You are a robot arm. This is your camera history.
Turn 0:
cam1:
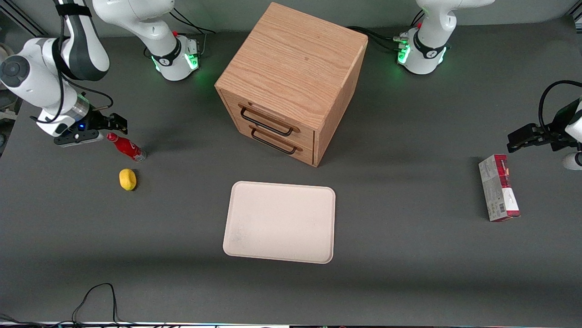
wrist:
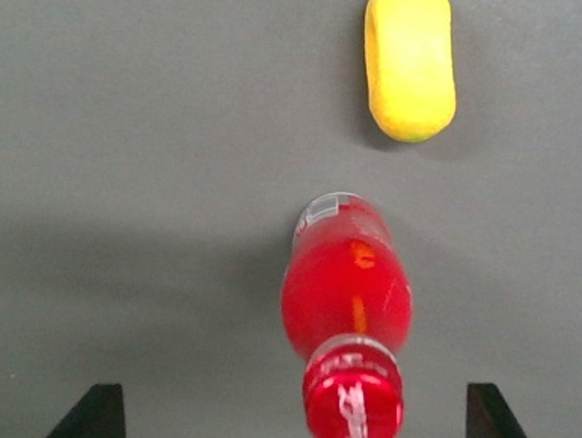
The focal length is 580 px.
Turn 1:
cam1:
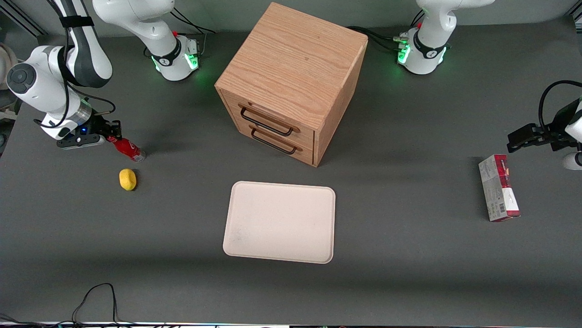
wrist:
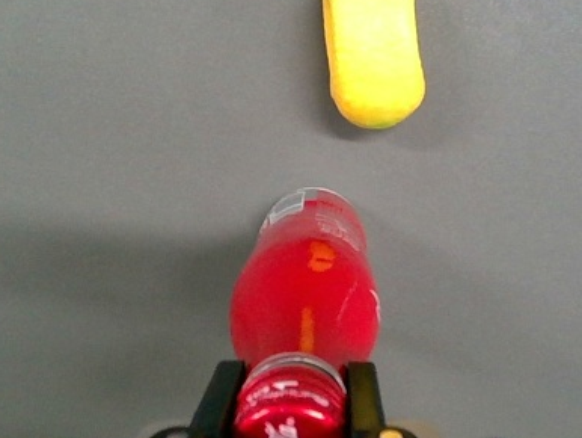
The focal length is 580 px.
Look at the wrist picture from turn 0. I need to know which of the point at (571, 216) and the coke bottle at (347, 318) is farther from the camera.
The point at (571, 216).
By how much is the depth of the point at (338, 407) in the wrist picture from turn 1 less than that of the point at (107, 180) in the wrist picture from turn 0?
0.203 m.
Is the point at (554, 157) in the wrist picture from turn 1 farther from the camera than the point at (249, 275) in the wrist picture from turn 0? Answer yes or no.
No.
